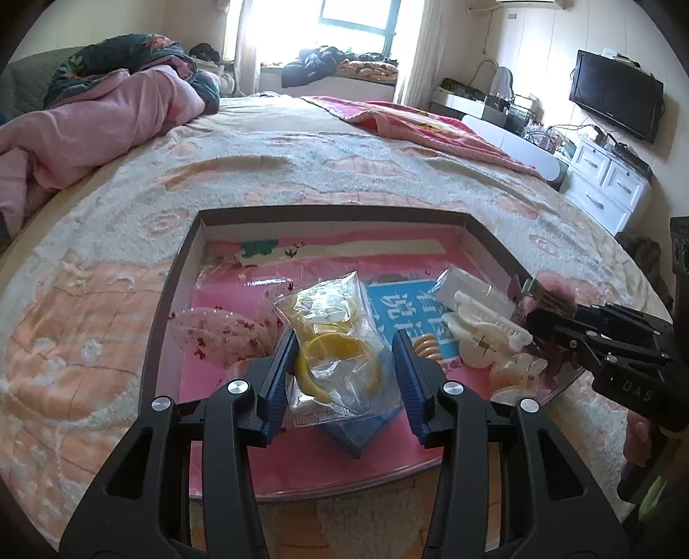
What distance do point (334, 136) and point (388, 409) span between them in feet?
1.993

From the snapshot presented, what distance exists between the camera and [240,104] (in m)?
0.990

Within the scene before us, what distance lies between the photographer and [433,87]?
88.09 inches

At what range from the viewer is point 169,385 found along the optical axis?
0.117 m

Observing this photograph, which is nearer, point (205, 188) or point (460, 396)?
point (460, 396)

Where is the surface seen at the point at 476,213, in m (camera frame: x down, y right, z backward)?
(-0.101, 0.218, -0.391)

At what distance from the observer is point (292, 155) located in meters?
0.454

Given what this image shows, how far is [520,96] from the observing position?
1.526m

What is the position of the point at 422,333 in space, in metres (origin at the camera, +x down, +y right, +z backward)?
(0.044, 0.059, -0.190)

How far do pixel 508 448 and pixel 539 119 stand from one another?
99.65 inches

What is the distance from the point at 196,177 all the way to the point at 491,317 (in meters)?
0.430

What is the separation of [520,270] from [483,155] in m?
0.699

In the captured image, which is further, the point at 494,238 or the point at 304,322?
the point at 494,238

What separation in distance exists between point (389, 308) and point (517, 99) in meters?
2.566

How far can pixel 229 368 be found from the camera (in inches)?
4.67

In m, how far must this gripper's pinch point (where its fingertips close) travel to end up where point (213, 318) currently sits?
0.073

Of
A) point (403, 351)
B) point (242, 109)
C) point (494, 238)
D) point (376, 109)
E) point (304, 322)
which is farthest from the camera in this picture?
point (376, 109)

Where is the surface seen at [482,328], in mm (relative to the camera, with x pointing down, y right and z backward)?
(37, 96, -163)

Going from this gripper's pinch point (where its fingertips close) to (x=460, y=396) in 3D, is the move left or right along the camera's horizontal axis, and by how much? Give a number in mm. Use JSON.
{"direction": "right", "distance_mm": 36}

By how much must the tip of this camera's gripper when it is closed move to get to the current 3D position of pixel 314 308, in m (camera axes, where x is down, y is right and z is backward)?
(-0.017, -0.015, -0.007)

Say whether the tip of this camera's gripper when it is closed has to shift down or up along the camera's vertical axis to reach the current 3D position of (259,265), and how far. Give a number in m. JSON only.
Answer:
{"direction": "up", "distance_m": 0.042}

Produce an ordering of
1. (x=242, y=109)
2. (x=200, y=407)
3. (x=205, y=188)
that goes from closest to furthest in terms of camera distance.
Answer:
(x=200, y=407) → (x=205, y=188) → (x=242, y=109)

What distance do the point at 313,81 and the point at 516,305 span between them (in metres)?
2.680

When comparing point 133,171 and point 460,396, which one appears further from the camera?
point 133,171

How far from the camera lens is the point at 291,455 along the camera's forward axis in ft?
0.373

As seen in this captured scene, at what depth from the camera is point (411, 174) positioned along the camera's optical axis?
465mm

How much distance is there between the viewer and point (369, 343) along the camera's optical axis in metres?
0.119
